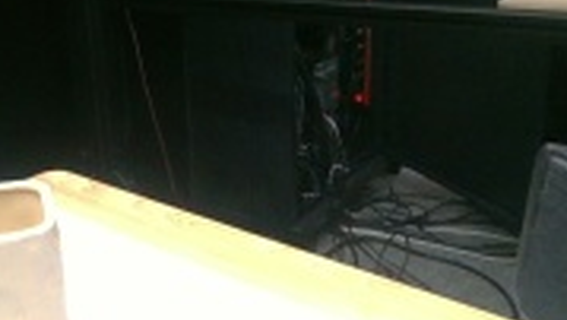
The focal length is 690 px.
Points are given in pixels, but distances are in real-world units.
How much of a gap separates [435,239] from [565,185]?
6.686 feet

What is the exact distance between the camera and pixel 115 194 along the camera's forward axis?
71.8cm

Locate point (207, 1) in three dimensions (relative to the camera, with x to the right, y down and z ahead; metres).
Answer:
(-0.156, -0.321, 1.385)

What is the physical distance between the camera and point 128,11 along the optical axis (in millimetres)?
1584

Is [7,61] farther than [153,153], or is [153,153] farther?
[153,153]

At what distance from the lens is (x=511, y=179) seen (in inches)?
74.94

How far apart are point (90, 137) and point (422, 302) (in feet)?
4.143

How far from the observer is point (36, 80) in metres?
1.615

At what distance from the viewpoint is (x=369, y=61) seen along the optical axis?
224.5cm

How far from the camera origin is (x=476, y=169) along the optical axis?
201.6 centimetres

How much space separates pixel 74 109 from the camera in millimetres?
1680

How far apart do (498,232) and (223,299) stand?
1706 mm

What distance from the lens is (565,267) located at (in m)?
0.090

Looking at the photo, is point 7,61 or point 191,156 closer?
point 7,61

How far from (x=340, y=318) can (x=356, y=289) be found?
45 millimetres

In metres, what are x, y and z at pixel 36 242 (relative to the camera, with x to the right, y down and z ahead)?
(-0.139, 0.047, 0.372)

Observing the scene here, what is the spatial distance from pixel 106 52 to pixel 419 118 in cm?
102.0

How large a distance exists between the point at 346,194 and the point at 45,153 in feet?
3.011

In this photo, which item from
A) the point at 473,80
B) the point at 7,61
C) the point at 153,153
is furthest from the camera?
the point at 473,80

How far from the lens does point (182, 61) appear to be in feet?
5.285

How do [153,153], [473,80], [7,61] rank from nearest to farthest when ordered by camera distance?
[7,61] < [153,153] < [473,80]

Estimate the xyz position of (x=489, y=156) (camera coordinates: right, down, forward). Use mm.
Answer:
(520, -12, 1969)
